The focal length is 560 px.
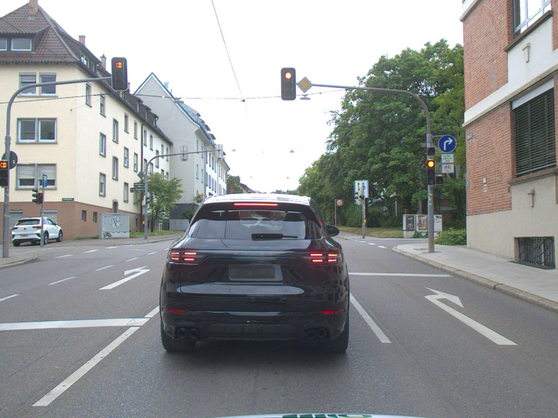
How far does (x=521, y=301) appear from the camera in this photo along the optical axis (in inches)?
382

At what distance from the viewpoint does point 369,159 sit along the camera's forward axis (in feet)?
143

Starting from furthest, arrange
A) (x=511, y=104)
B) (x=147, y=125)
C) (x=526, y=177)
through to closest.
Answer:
(x=147, y=125) > (x=511, y=104) > (x=526, y=177)

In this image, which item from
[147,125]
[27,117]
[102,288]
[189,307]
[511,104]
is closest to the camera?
[189,307]

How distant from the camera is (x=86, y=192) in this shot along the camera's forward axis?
3909cm

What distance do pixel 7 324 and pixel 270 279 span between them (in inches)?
184

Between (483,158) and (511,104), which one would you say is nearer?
(511,104)

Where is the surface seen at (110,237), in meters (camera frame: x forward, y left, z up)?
(38.32, 11.34, -1.85)

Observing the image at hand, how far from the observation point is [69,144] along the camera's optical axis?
3746 cm

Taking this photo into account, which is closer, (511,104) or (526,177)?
(526,177)

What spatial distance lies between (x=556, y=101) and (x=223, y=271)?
11158 mm

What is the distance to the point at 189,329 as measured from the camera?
532cm

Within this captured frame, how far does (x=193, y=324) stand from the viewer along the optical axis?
5343 mm

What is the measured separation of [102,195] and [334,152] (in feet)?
74.6

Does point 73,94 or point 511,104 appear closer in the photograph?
point 511,104

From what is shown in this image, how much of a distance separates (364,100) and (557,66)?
3044 centimetres

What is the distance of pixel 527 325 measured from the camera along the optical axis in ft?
25.1

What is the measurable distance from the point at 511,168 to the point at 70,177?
29.5 m

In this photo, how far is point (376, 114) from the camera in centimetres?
4161

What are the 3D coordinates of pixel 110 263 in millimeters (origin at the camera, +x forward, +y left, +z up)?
(17836, 5261, -1622)

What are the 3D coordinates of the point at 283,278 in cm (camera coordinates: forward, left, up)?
(527, -4, -62)

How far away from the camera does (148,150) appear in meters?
57.5

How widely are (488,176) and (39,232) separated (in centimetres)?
2520
